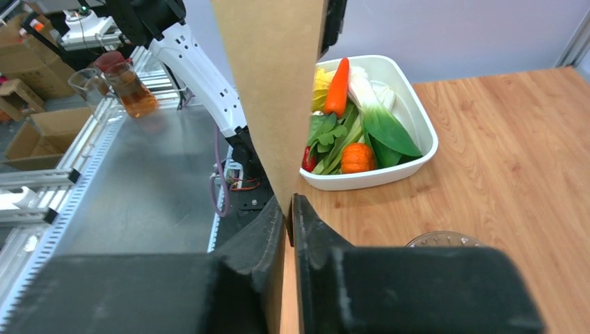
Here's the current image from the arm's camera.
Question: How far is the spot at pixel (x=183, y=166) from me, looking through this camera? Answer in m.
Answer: 0.70

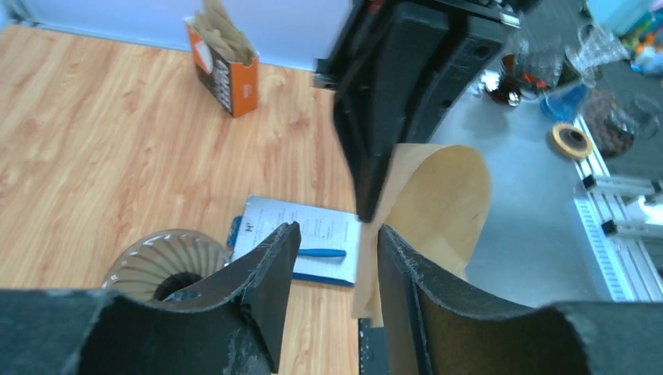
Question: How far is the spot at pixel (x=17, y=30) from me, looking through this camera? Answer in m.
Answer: 0.66

